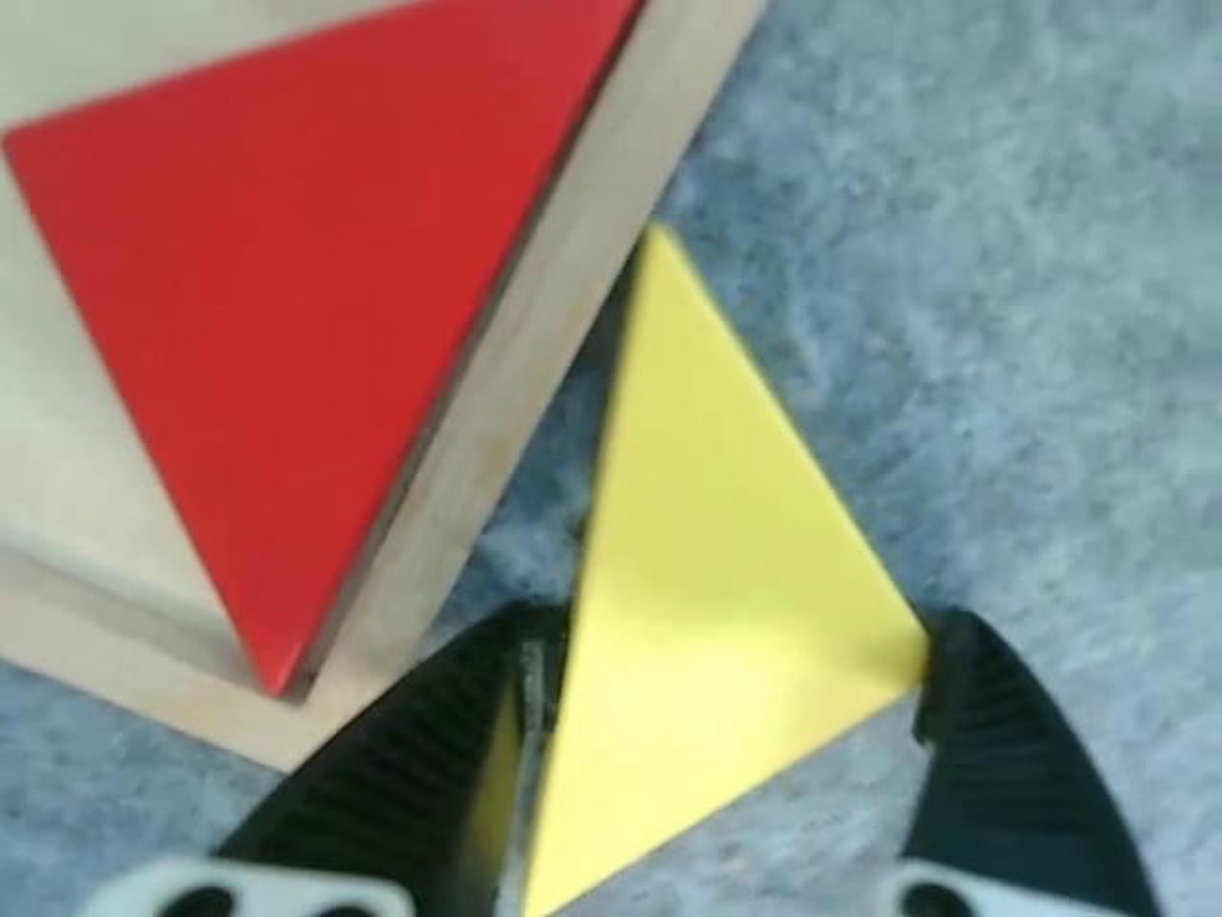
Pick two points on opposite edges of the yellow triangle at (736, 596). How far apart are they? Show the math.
True span ≈ 4.3 cm
Endpoints: (584, 570), (920, 629)
Span in the image = sqrt((920 - 584)^2 + (629 - 570)^2) = 341 px
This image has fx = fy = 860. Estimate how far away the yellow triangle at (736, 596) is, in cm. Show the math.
Distance = focal length * true span / span in the image = 860 * 4.3 / 341 = 10.8 cm
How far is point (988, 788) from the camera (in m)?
0.086
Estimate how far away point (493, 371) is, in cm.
9.5
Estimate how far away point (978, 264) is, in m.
0.100
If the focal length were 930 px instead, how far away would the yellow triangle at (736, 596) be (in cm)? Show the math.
Distance = focal length * true span / span in the image = 930 * 4.3 / 341 = 11.7 cm
